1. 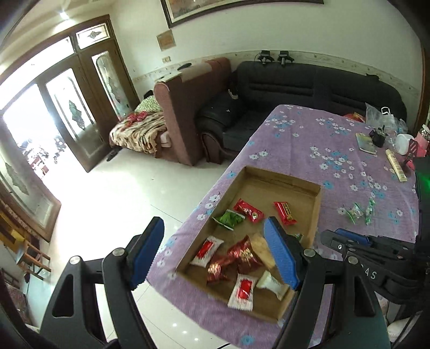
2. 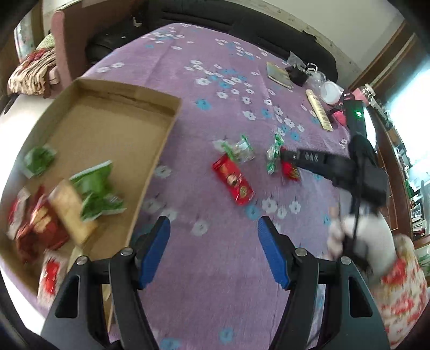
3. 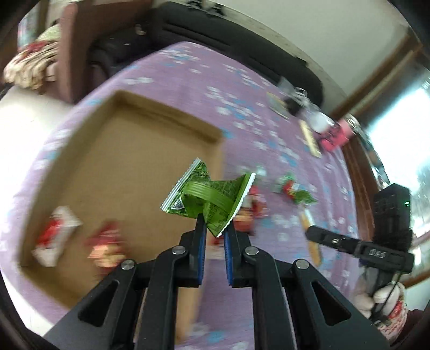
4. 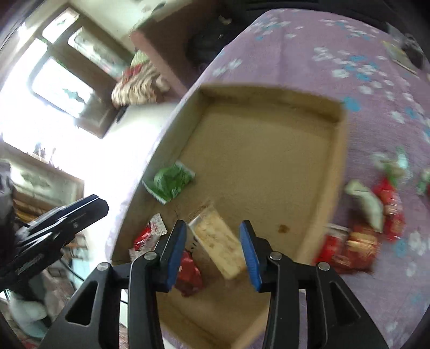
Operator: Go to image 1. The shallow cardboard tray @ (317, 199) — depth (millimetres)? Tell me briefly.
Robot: The depth of the shallow cardboard tray @ (317, 199) is 321mm.
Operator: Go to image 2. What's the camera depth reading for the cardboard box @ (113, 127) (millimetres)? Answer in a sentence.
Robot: Relative to the camera, the cardboard box @ (113, 127) sits at a depth of 195mm.
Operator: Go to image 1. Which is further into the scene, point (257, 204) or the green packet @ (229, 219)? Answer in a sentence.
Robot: Comparing how far point (257, 204) and the green packet @ (229, 219) are from the camera, the farther is point (257, 204).
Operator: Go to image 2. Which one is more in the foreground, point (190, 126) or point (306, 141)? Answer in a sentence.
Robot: When point (190, 126) and point (306, 141) are compared by distance to the camera, the closer is point (190, 126).
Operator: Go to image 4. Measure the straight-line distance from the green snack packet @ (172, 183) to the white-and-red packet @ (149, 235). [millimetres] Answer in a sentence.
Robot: Measured in 3D, the distance from the green snack packet @ (172, 183) to the white-and-red packet @ (149, 235) is 77mm.
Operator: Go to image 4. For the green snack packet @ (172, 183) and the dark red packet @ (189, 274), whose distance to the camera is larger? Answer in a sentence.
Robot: For the green snack packet @ (172, 183) versus the dark red packet @ (189, 274), the deeper object is the green snack packet.
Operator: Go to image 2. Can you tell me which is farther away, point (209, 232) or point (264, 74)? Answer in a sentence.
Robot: Measured from the camera, the farther of point (209, 232) and point (264, 74) is point (264, 74).
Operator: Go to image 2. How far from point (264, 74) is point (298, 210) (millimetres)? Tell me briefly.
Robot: Straight-line distance, point (298, 210) to point (264, 74): 362mm.
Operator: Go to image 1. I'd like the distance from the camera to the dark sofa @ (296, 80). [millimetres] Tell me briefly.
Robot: The depth of the dark sofa @ (296, 80) is 1167mm.
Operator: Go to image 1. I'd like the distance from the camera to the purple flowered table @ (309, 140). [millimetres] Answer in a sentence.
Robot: In camera coordinates, the purple flowered table @ (309, 140) has a depth of 497mm.
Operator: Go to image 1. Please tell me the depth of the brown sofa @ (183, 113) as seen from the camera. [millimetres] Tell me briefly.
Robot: From the lens, the brown sofa @ (183, 113) is about 1292mm away.
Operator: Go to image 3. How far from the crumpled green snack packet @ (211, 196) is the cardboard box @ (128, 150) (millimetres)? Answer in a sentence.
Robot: The segment joining the cardboard box @ (128, 150) and the crumpled green snack packet @ (211, 196) has a length of 165mm.
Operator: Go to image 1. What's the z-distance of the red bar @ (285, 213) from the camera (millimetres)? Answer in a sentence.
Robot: In camera coordinates, the red bar @ (285, 213) has a depth of 318mm.
